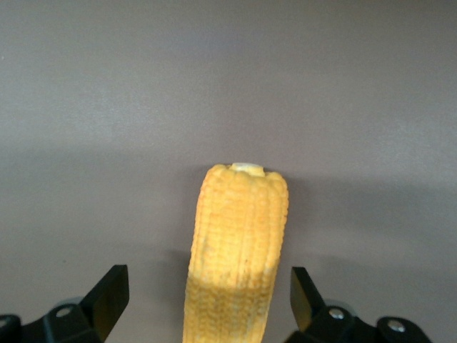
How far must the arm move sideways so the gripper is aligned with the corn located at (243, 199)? 17mm to the right
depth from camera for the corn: 139mm
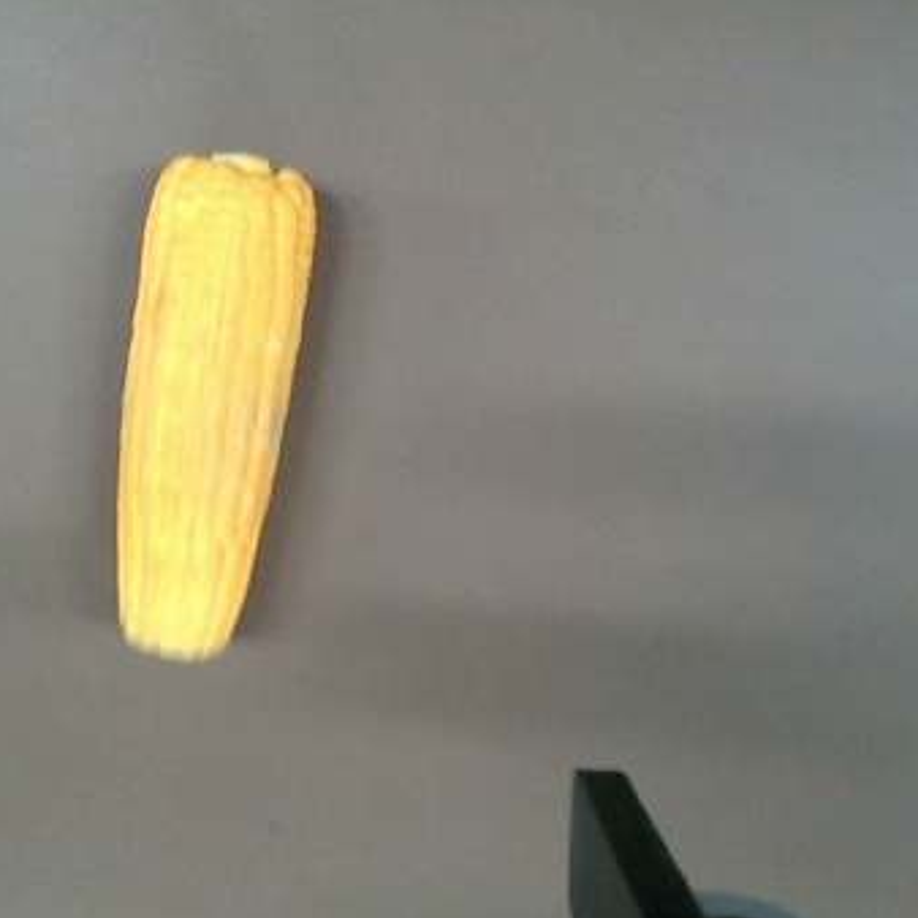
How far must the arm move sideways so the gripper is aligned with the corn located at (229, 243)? 19mm to the left
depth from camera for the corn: 298mm
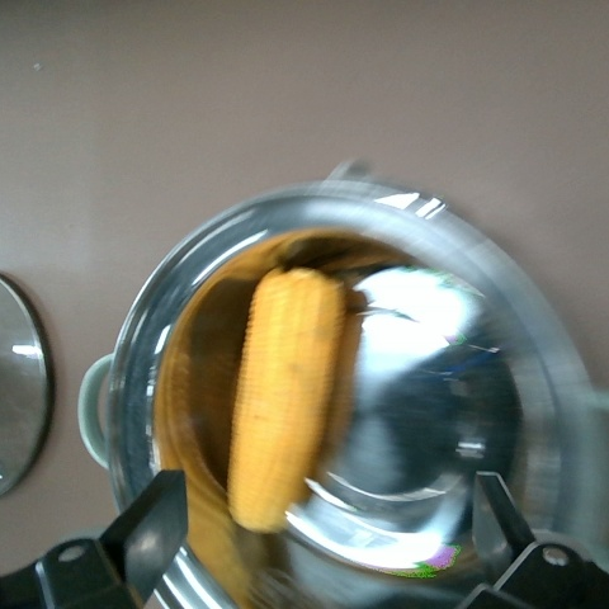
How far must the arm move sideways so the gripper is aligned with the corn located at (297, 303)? 29mm to the left
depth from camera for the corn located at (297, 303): 291mm
